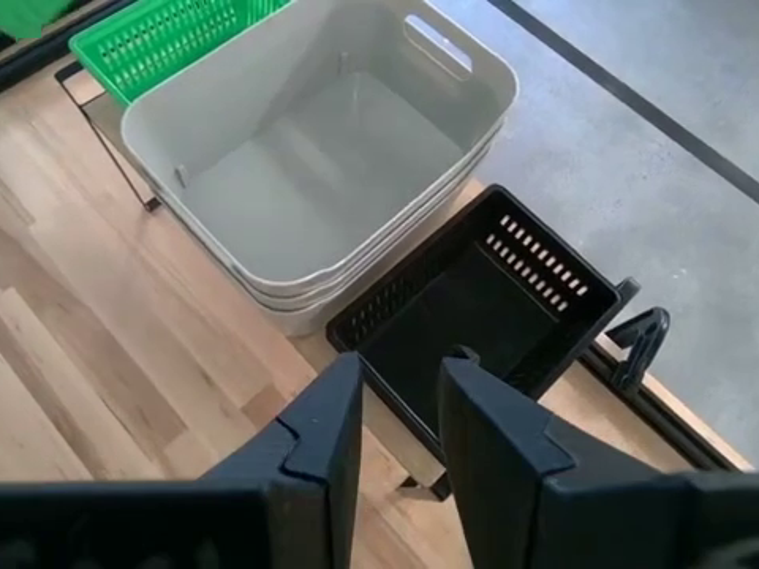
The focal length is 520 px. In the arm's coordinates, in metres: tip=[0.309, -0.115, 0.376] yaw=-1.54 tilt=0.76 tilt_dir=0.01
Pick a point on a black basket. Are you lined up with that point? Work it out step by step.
Black basket: at (473, 323)
Going straight down, the gripper lands at: (354, 474)
Gap right in the image ≈ 0.078 m
Gap up in the image ≈ 0.093 m
Image right, in the arm's axes = (cos(yaw), sin(yaw)) = (cos(-1.54), sin(-1.54)) = (0.031, -1.000)
Image up, in the arm's axes = (-sin(yaw), cos(yaw)) = (1.000, 0.031)
Move = gap right × image right + gap up × image up = 0.078 × (0.031, -1.000) + 0.093 × (1.000, 0.031) = (0.095, -0.075) m
New position = tip + move = (0.309, -0.115) + (0.095, -0.075) = (0.404, -0.190) m
Length of the move = √(0.095² + (-0.075)²) = 0.121 m
Lined up (within 0.02 m)? 0.121 ≥ 0.02, so no
